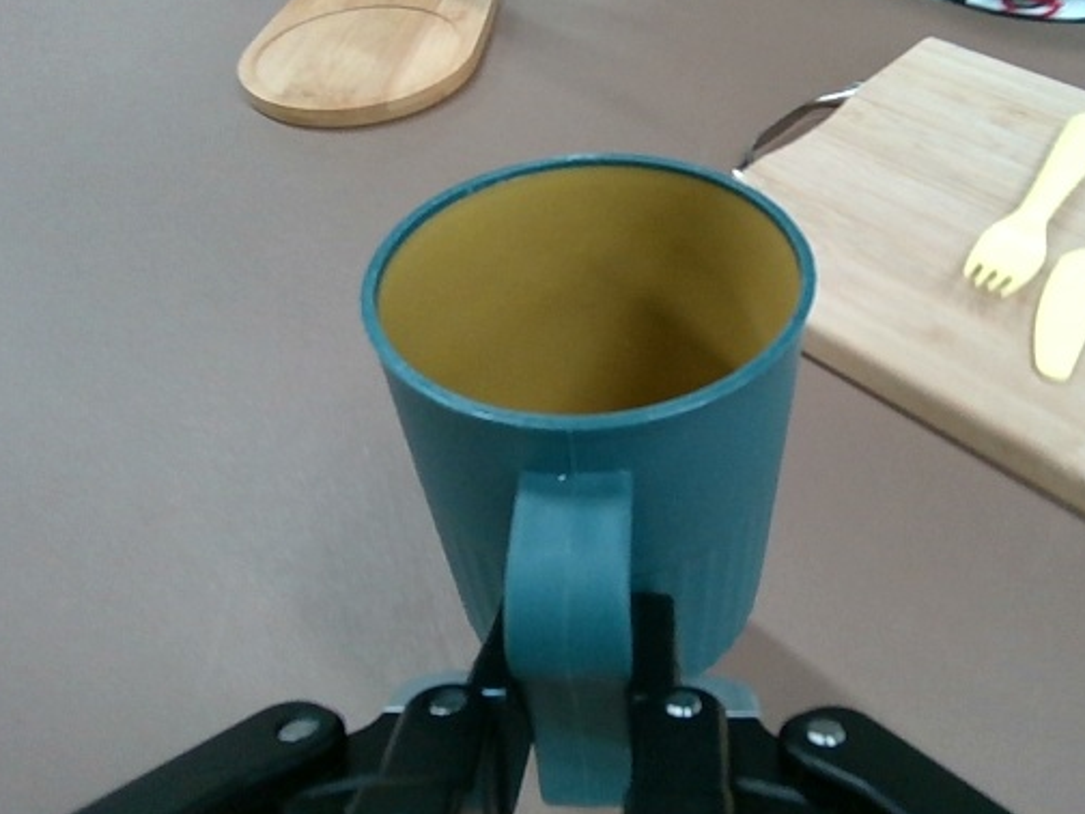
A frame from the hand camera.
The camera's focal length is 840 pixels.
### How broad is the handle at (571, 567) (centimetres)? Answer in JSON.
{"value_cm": 2}

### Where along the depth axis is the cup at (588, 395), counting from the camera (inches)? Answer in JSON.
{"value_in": 8}

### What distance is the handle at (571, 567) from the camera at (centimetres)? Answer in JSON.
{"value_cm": 11}

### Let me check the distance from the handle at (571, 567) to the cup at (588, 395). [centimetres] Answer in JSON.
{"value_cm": 9}

